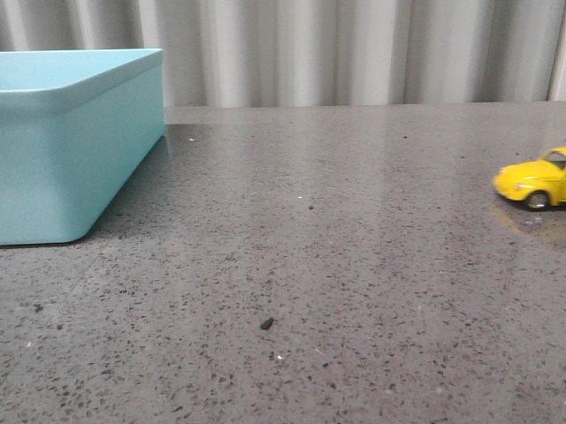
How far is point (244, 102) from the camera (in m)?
0.729
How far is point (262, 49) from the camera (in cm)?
74.8
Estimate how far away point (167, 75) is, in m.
0.719
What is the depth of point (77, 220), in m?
0.286
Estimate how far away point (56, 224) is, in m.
0.279
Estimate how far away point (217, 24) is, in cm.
68.8
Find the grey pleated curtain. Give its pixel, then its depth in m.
(217, 52), 0.717 m
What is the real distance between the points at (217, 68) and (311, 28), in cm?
17.0
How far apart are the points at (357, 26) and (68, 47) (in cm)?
50.5
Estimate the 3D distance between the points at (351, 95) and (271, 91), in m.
0.144
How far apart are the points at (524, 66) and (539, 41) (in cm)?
4.1
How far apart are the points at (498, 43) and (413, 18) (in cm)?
15.6
